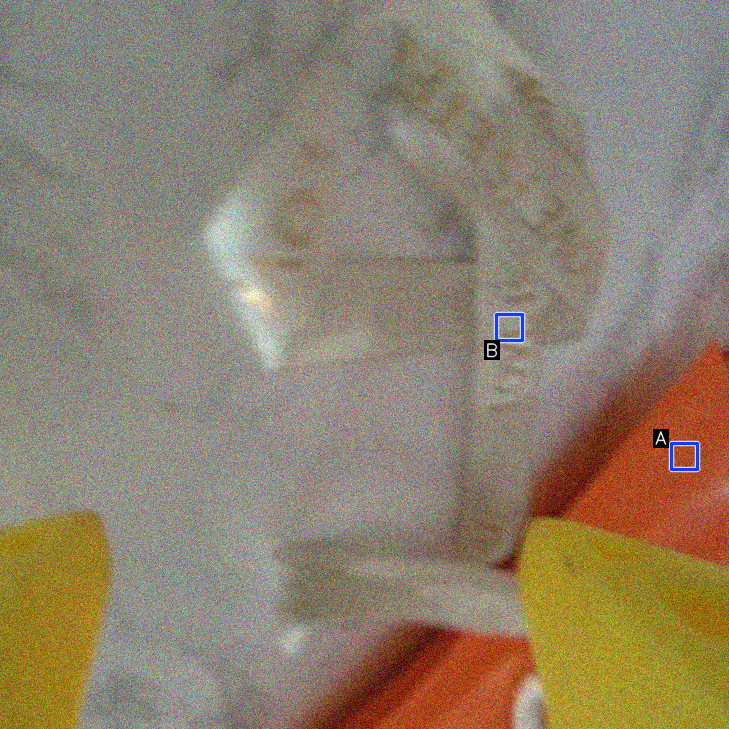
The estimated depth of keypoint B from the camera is 177 mm.
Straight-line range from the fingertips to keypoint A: 212 mm.
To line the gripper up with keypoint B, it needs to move 57 mm right.
